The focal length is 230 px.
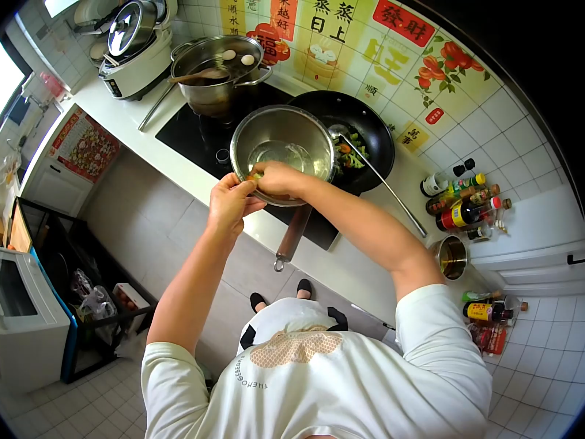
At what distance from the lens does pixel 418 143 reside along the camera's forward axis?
25.15 inches

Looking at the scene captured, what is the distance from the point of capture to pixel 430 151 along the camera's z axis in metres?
0.857

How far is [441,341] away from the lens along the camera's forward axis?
178 mm

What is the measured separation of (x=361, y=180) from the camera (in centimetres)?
61.4

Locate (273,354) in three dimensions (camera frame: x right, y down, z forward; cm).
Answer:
(-2.6, 18.9, 27.4)

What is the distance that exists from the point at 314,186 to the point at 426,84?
461 mm

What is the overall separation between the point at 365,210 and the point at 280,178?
14.2cm

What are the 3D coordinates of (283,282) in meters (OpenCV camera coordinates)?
(-0.054, 0.367, 1.285)

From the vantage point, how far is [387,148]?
579 mm

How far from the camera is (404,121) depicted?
60.7 centimetres

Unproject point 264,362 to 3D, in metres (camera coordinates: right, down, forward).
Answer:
(-0.037, 0.192, 0.256)

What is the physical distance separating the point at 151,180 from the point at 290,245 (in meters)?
1.254

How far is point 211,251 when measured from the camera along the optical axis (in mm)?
302

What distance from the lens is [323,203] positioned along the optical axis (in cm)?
33.7

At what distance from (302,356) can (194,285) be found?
0.595 ft

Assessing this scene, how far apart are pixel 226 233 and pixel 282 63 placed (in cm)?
68.1

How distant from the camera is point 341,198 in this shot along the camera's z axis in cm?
32.2
